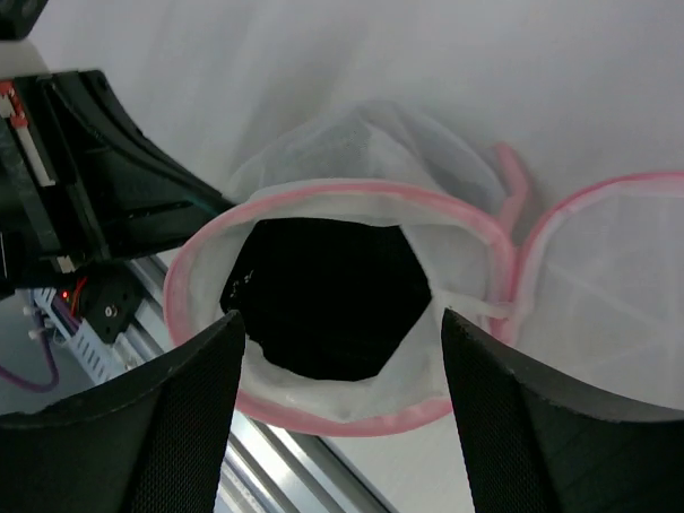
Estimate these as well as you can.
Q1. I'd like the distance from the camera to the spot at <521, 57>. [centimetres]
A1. around 26.2 centimetres

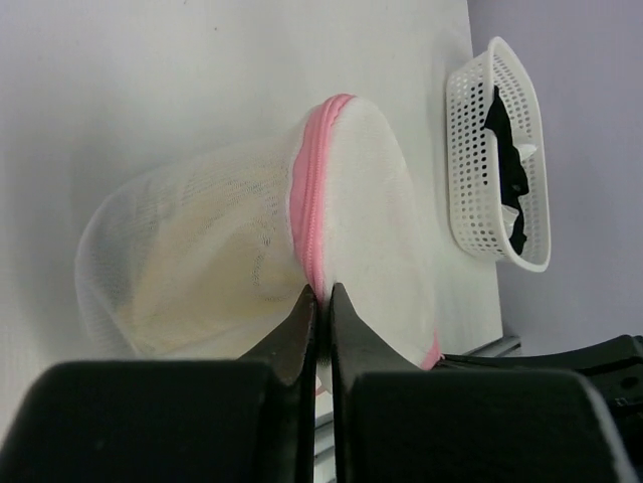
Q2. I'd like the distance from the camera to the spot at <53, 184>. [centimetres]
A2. around 23.5 centimetres

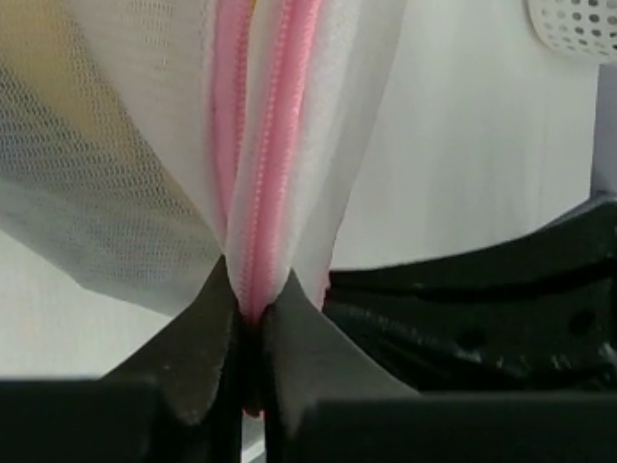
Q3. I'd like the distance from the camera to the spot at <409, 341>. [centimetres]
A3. around 21.7 centimetres

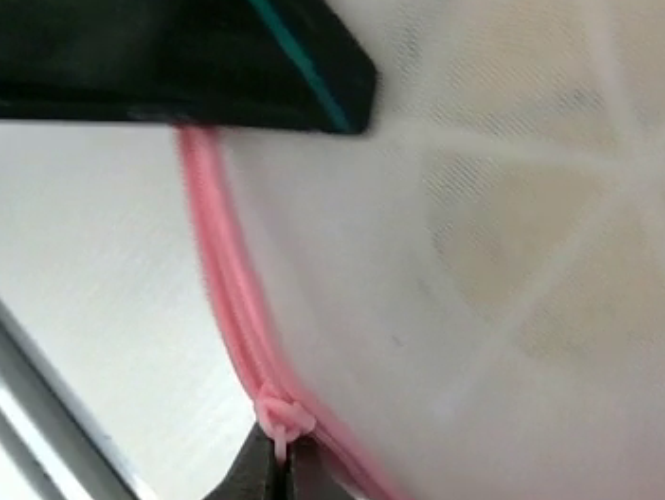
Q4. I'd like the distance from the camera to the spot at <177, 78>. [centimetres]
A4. around 13.1 centimetres

